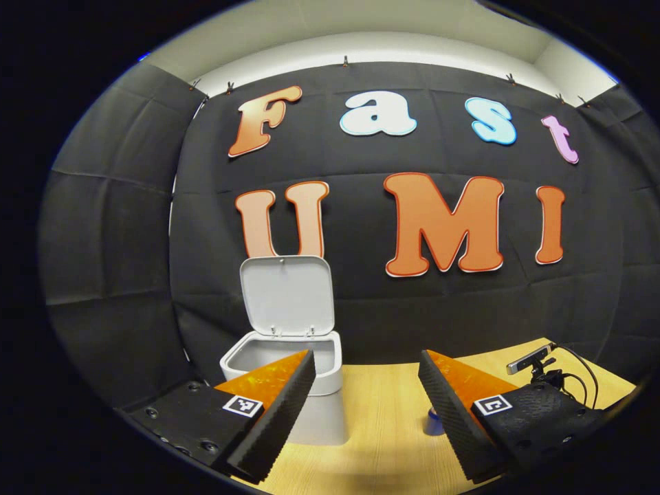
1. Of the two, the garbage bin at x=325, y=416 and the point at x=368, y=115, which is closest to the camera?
The garbage bin at x=325, y=416
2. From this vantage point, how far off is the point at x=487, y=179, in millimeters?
512 mm
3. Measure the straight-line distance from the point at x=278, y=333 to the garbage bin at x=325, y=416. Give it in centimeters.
26.2 cm
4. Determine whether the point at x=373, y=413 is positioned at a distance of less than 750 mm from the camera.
Yes
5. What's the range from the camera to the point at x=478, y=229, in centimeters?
53.2 cm
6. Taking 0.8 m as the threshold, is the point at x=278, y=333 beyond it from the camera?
No
